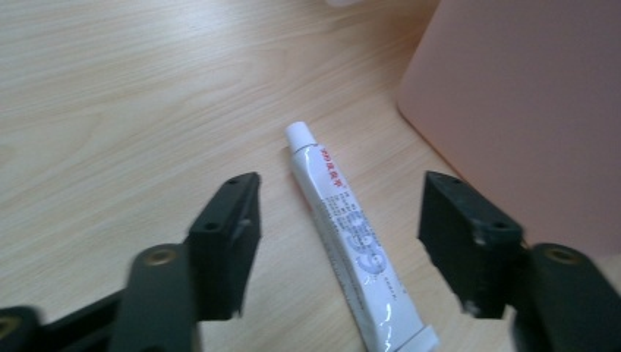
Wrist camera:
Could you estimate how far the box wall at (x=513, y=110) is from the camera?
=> I'd say 14.9 centimetres.
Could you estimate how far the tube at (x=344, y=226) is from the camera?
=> I'd say 15.4 centimetres.
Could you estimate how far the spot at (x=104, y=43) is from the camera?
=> I'd say 20.3 centimetres.
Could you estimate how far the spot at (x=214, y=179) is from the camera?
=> I'd say 17.2 centimetres.
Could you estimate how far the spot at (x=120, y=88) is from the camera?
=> I'd say 19.0 centimetres.
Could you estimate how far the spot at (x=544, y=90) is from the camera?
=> I'd say 13.4 centimetres.
